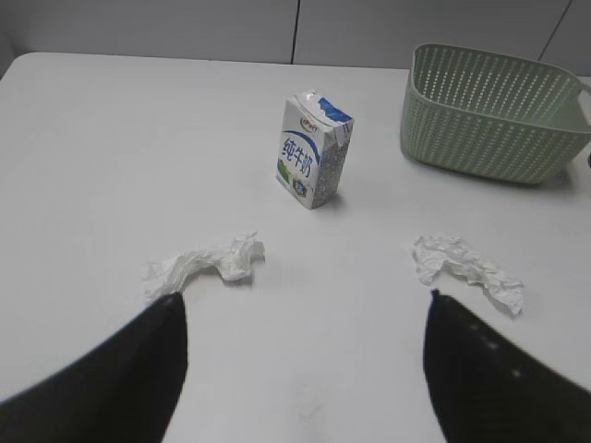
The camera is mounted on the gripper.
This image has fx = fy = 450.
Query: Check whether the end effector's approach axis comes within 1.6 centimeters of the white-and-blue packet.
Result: No
